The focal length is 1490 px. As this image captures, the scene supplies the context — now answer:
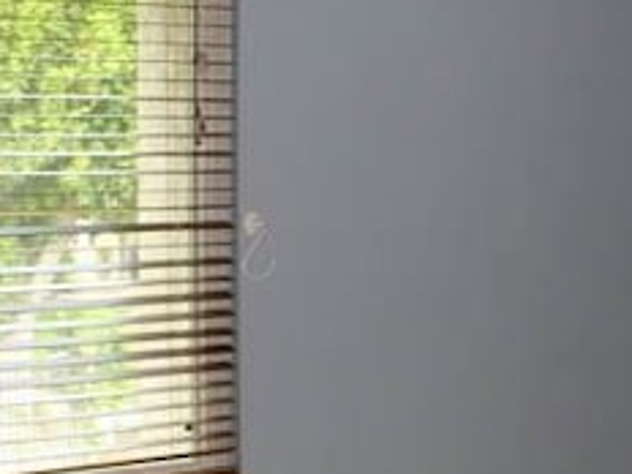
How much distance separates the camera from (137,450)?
3.43 metres

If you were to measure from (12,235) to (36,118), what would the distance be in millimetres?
258

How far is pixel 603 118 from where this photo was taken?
13.0 feet

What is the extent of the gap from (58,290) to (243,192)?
0.48 meters

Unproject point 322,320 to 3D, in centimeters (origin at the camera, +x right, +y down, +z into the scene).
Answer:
(2, 20, 358)

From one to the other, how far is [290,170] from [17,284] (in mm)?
680

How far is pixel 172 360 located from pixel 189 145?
1.61ft

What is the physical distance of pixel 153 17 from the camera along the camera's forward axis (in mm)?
3429

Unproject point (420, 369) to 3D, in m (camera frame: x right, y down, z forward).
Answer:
(0.26, 0.33, 3.72)

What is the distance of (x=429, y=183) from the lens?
12.2ft

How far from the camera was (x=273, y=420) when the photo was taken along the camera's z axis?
353 centimetres

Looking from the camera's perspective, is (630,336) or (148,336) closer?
(148,336)

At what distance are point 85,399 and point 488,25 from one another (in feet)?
4.48

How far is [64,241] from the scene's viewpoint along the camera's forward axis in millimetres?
3339

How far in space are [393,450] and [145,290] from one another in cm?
75

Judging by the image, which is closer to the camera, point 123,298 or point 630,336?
point 123,298

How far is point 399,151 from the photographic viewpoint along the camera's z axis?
3670mm

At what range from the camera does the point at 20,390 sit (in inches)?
130

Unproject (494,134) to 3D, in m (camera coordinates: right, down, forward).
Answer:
(0.45, -0.26, 3.80)

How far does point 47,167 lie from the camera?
10.9 feet
